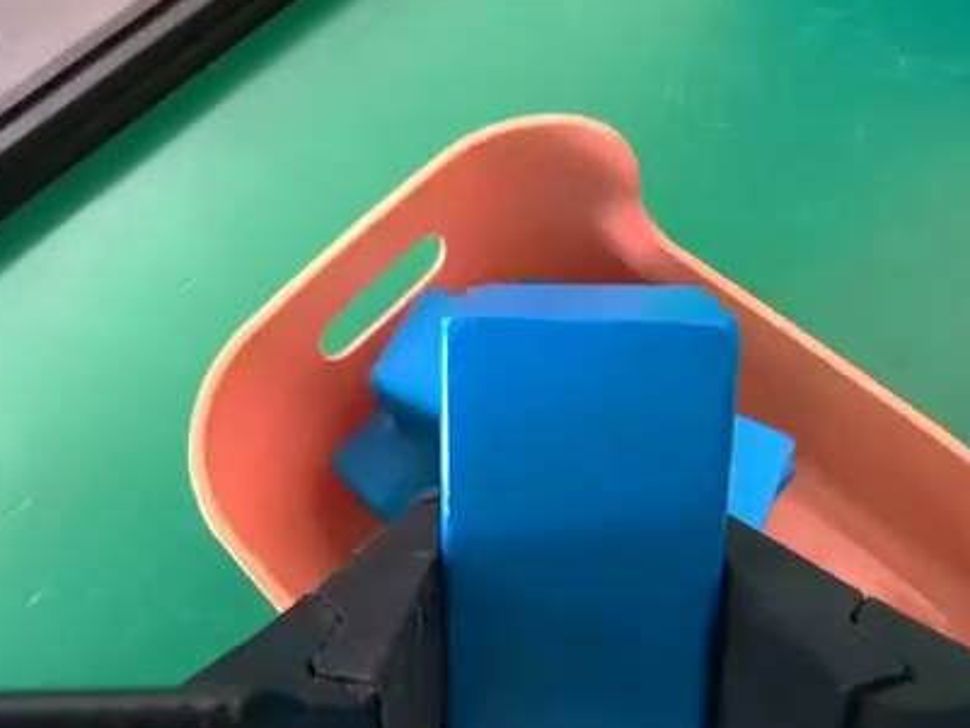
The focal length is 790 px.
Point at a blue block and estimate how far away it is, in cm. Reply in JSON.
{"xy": [591, 368], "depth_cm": 7.6}
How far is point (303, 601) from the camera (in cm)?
7.4
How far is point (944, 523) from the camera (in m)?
0.152
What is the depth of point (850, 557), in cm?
16.6
